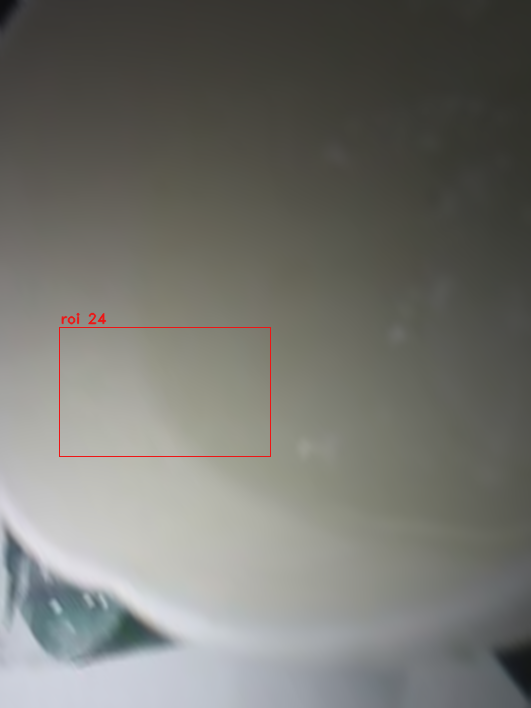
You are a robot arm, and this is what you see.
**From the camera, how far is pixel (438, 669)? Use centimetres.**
22.2 cm

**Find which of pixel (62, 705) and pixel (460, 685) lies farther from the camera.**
pixel (62, 705)

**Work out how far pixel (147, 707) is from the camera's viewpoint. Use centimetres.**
30.9 cm

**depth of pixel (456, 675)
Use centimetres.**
21.8 cm

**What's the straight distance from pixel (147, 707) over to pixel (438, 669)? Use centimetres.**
12.2 cm

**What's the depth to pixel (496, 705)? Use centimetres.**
21.1 cm

